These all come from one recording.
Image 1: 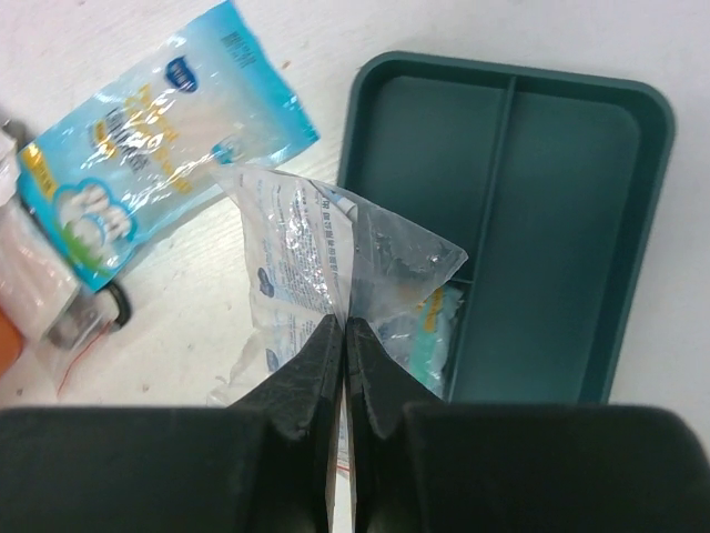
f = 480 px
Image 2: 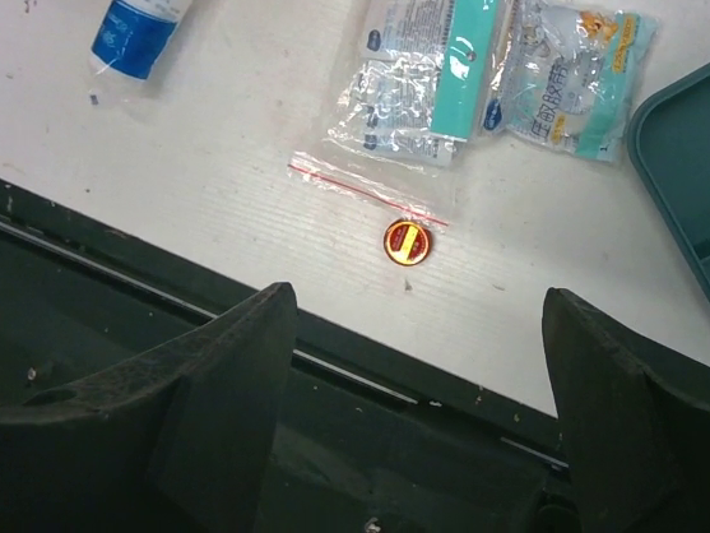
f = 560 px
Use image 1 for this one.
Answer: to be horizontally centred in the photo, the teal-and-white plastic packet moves right.
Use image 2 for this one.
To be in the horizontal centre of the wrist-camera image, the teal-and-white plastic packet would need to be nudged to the left.
